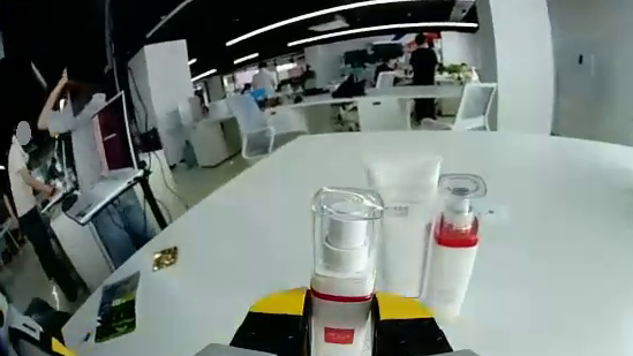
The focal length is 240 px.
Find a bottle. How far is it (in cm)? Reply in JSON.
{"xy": [347, 214], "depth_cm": 9.1}
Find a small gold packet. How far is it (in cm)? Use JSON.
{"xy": [163, 259], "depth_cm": 37.5}
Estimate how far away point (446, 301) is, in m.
0.20
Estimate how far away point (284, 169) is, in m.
0.73
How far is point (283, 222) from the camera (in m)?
0.47
